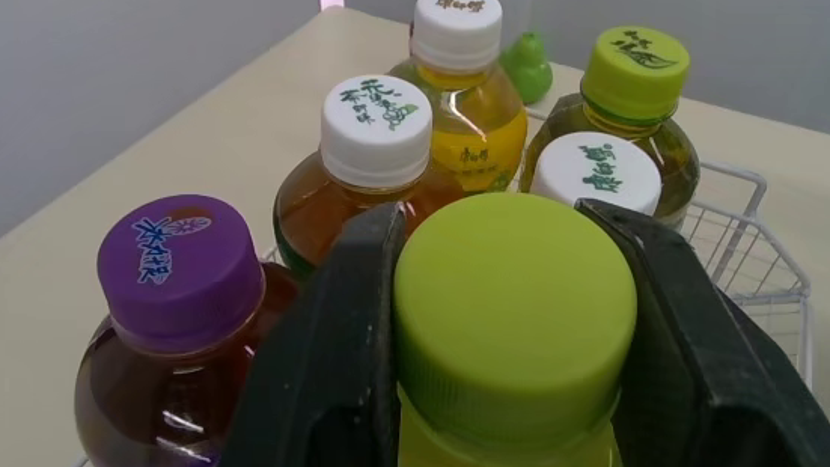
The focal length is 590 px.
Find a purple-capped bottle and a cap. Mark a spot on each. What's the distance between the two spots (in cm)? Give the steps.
Purple-capped bottle: pixel (195, 303), depth ≈ 11.9 cm
Cap: pixel (178, 267), depth ≈ 12.2 cm
Offset in the image plane ≈ 0.8 cm
Depth offset = 12.2 - 11.9 = 0.3 cm
Distance = √(offset in the image plane² + depth offset²) = √(0.8² + 0.3²) = 0.9 cm
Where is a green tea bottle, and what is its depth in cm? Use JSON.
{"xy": [634, 79], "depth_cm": 18.4}
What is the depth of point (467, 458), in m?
0.075
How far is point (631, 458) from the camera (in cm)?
7.3
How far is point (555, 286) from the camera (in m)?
0.074
